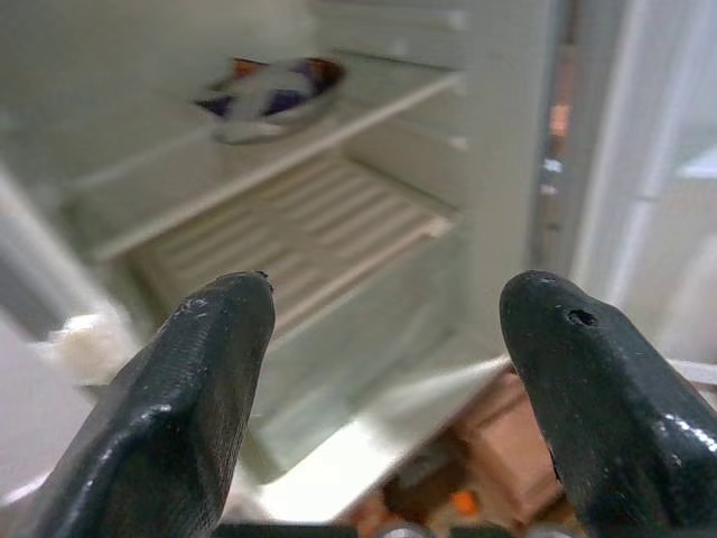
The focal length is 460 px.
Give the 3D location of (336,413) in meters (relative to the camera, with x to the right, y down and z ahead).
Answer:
(-0.034, 0.194, 0.612)

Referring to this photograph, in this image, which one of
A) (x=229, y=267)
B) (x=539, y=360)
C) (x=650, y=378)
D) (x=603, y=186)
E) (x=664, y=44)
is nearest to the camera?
(x=650, y=378)

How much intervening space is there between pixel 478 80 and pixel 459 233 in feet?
0.628

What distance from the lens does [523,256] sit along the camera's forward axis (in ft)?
1.824

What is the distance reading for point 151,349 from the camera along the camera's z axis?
67 millimetres

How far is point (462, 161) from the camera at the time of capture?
21.47 inches

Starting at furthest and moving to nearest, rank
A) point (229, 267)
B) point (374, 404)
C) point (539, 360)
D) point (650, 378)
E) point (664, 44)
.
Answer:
point (374, 404) → point (229, 267) → point (664, 44) → point (539, 360) → point (650, 378)

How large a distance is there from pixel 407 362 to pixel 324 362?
6.72 inches

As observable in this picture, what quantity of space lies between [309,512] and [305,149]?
0.438 metres

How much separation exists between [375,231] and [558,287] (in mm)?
468

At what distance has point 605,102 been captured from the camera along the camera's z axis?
38.6 centimetres

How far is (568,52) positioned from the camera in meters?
0.384

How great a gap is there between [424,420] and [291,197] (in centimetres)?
35.5

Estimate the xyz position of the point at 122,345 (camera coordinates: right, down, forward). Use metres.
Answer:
(-0.143, 0.047, 0.273)

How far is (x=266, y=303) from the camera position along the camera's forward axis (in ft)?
0.320

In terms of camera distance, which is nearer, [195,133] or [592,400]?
[592,400]

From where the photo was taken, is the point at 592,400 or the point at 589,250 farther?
the point at 589,250

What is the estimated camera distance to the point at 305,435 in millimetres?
591

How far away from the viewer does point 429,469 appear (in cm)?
81.8

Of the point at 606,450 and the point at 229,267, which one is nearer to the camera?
the point at 606,450

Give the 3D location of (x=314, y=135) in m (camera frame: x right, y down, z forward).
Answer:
(-0.042, -0.118, 0.408)

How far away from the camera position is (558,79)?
1.322 ft

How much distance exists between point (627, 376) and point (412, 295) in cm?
53.0
